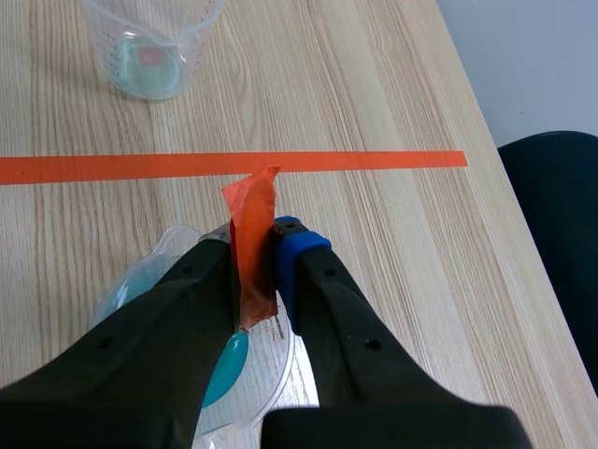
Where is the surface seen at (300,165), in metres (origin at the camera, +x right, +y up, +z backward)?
(-0.004, 0.052, -0.333)

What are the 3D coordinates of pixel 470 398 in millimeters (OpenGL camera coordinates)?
(149, -158, -325)

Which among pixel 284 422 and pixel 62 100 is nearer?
pixel 284 422

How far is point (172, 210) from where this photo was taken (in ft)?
0.898

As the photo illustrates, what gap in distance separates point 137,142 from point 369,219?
8.19 inches

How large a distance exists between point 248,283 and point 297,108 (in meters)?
0.270

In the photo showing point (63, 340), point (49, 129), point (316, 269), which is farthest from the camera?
point (49, 129)

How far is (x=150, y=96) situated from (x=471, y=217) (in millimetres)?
338

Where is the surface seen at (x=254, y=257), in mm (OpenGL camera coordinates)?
(-16, -11, -115)

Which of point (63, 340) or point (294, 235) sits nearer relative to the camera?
point (294, 235)

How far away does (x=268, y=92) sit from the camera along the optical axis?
345 mm

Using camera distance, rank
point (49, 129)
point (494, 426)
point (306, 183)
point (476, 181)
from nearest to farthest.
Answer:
point (494, 426) < point (49, 129) < point (306, 183) < point (476, 181)

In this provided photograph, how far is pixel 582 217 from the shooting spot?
434mm

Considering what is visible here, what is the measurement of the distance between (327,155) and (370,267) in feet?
0.368

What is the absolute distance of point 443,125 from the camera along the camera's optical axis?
432 millimetres

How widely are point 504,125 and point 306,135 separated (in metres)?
0.883

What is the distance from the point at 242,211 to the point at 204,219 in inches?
7.29

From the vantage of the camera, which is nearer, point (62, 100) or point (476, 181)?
point (62, 100)

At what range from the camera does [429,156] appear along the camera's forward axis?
0.405 m

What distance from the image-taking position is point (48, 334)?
21.9 centimetres

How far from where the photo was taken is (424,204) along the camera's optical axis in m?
0.378

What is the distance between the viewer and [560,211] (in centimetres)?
44.5

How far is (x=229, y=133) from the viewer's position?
314 millimetres
